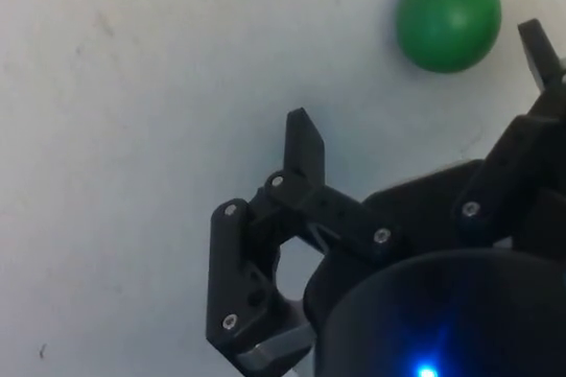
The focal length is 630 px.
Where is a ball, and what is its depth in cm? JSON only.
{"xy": [449, 16], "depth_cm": 25.6}
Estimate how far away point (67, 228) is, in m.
0.349
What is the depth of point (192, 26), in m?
0.281
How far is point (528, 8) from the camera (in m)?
0.293
